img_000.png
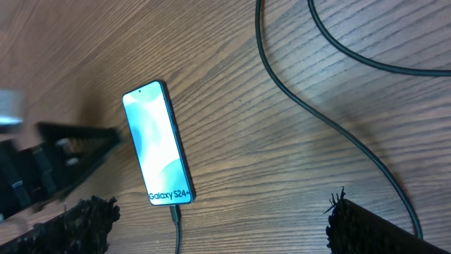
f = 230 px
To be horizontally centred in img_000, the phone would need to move right.
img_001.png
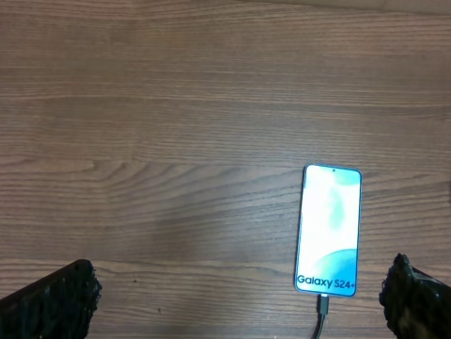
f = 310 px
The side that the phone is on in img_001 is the right.
